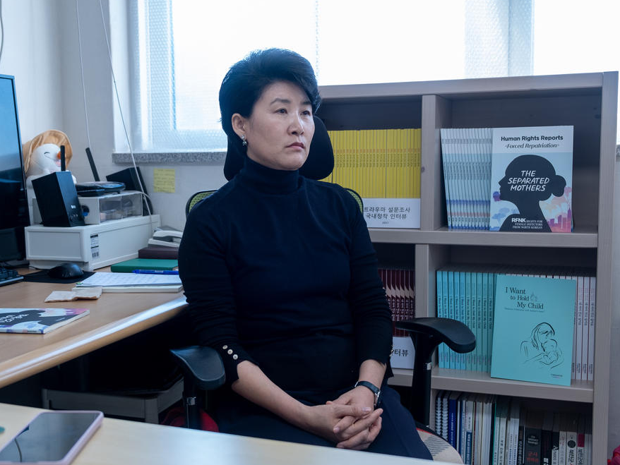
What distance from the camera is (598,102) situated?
72.9 inches

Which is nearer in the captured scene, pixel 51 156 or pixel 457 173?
pixel 457 173

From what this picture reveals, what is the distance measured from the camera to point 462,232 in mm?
1737

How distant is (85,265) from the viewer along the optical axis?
74.4 inches

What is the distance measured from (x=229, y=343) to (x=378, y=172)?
0.81 metres

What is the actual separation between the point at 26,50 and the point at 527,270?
2.04 meters

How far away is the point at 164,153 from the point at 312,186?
108 cm

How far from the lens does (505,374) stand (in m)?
1.75

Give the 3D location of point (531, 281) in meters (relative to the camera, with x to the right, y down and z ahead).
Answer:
(0.64, 0.14, 1.73)

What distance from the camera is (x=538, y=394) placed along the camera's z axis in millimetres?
1695

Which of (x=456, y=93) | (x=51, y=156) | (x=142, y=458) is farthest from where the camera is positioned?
(x=51, y=156)

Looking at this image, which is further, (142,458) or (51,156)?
(51,156)

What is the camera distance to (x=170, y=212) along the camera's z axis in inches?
95.6

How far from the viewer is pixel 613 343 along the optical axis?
1.95m

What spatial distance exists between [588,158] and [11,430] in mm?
1767

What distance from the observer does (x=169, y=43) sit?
2506 millimetres

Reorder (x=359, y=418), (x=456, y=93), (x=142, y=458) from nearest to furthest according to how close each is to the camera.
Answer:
(x=142, y=458)
(x=359, y=418)
(x=456, y=93)

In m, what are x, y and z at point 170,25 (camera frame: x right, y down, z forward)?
(-0.60, -0.88, 2.50)

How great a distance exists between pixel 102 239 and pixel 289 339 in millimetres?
903

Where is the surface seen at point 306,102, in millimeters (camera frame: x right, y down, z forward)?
(-8, -318, 1440)

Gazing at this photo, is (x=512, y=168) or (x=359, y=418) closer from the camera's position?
(x=359, y=418)

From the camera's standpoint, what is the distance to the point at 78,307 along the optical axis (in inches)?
55.4

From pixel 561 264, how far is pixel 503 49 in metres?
0.78
